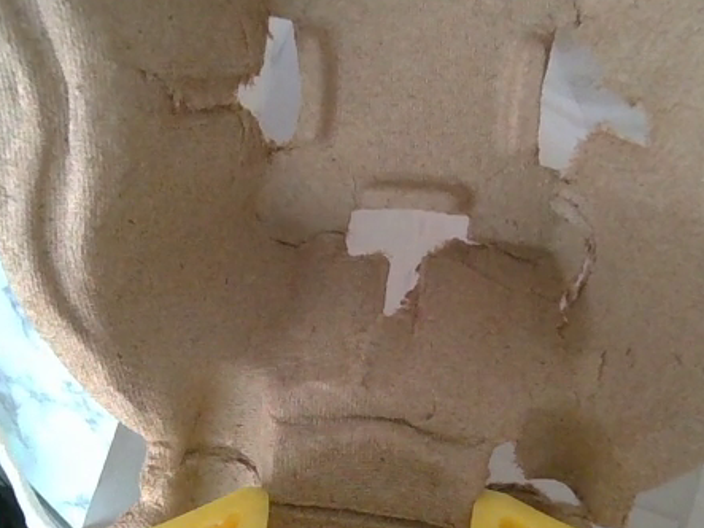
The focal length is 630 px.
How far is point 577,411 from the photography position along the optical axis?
0.300 ft

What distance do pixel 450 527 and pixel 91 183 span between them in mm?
67

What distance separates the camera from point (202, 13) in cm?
8.9

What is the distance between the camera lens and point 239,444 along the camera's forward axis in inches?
3.86

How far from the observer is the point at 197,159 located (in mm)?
94

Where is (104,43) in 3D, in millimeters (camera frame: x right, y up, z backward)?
(-31, 27, -79)

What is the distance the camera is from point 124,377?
90 mm

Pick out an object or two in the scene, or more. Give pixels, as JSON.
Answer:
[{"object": "pulp carrier", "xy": [396, 139]}]

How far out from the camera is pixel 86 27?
7.7 centimetres

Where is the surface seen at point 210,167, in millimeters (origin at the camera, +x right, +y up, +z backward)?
(-21, 15, -96)

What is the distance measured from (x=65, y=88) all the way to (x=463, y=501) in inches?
2.98

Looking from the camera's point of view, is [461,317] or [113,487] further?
[113,487]

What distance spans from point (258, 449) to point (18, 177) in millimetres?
51

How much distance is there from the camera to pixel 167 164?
9.0cm

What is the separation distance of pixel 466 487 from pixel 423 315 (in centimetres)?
2.6

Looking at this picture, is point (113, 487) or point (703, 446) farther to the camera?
point (113, 487)

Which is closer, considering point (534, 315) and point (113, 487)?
point (534, 315)

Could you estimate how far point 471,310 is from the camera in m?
0.096
